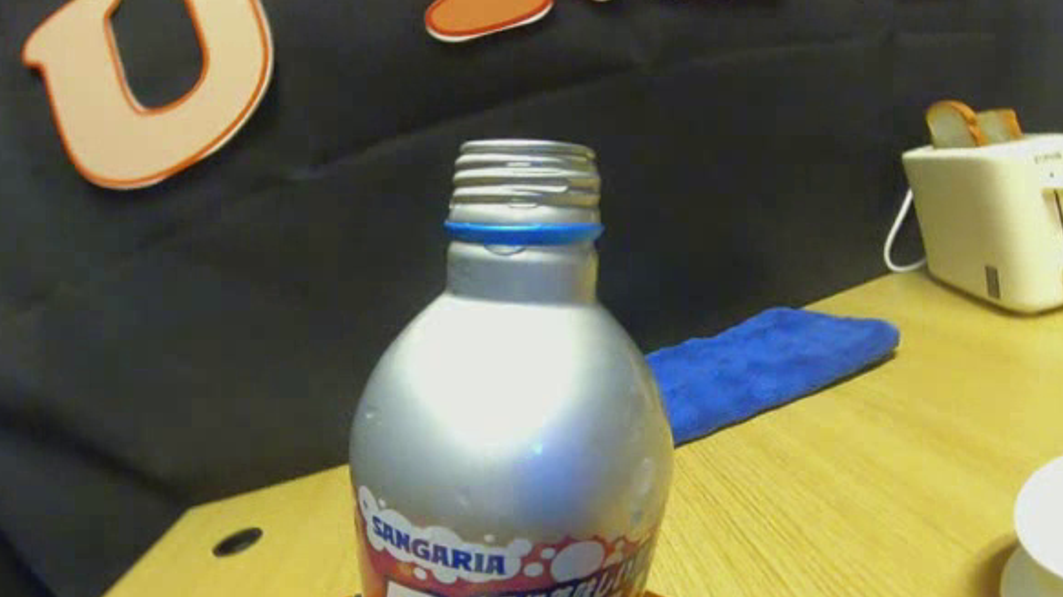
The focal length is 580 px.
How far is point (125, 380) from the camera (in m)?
0.515
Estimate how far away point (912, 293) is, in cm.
49.5
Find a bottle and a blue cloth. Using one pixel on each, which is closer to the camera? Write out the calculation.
Bottle: pixel (512, 429), depth ≈ 8.1 cm
Blue cloth: pixel (788, 351), depth ≈ 42.9 cm
Compare the depths: 8.1 < 42.9
Answer: bottle
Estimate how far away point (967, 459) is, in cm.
23.7
